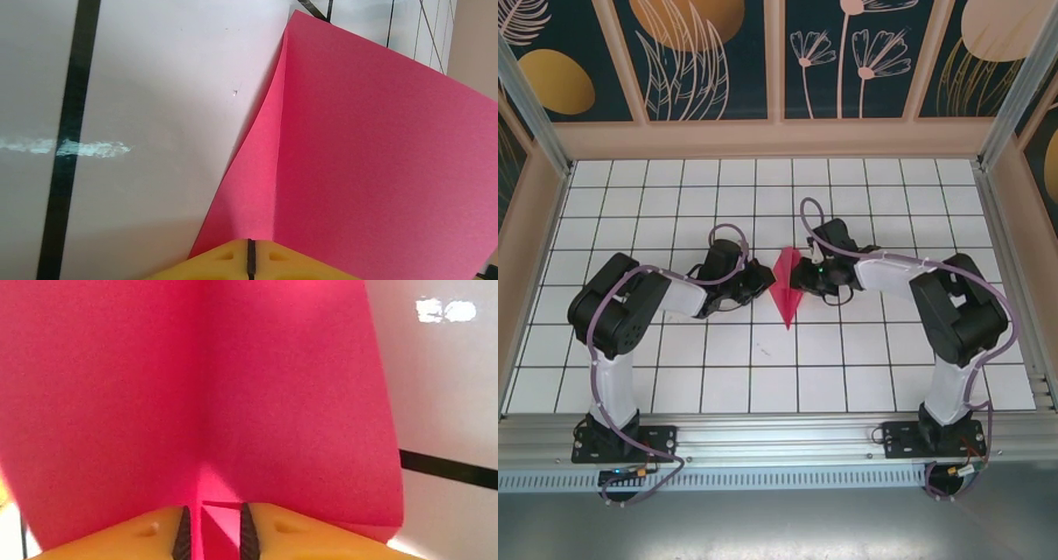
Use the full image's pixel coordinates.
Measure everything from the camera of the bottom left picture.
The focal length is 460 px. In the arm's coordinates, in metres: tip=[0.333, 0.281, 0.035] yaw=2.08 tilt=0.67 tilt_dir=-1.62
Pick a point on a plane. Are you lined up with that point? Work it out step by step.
Plane: pixel (127, 285)
Spot straight below the gripper: (243, 508)
Error right in the image ≈ -0.013 m
Error up in the image ≈ 0.048 m
Image right, in the arm's axes = (cos(yaw), sin(yaw)) = (cos(2.08), sin(2.08)) = (-0.487, 0.873)
Image up, in the arm's axes = (-sin(yaw), cos(yaw)) = (-0.873, -0.487)
Move = error right × image right + error up × image up = -0.013 × (-0.487, 0.873) + 0.048 × (-0.873, -0.487) = (-0.036, -0.035) m
New position = tip + move = (0.333, 0.281) + (-0.036, -0.035) = (0.297, 0.246) m
Length of the move = √((-0.036)² + (-0.035)²) = 0.050 m
Lined up (within 0.02 m)? 0.050 ≥ 0.02, so no
